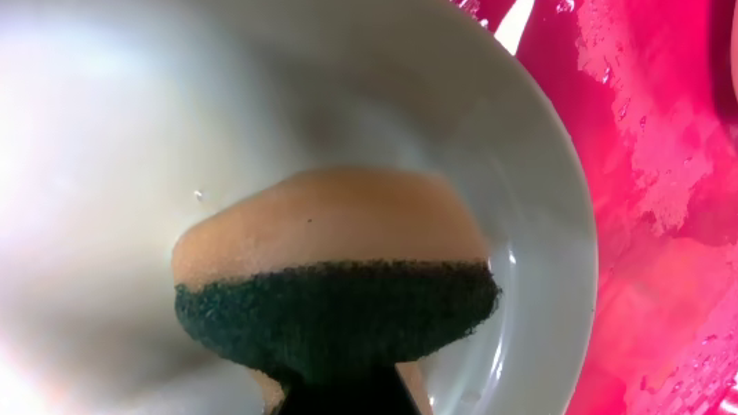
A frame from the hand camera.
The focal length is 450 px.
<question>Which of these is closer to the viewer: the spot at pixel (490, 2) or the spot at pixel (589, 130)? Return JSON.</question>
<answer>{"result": "spot at pixel (490, 2)"}</answer>
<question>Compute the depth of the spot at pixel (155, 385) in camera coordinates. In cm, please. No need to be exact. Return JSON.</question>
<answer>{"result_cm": 8}</answer>
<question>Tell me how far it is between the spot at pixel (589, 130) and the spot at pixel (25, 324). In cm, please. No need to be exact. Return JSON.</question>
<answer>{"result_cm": 13}</answer>
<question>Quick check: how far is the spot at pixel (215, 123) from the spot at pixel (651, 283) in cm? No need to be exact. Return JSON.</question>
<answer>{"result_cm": 16}</answer>
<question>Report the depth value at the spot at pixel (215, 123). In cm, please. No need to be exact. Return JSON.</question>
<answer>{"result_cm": 7}</answer>
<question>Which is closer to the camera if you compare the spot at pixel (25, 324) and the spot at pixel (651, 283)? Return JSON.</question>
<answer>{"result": "spot at pixel (25, 324)"}</answer>
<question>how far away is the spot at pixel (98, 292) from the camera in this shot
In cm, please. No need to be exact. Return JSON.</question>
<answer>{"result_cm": 7}</answer>
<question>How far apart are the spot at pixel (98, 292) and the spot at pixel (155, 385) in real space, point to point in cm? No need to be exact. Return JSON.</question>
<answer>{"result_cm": 2}</answer>
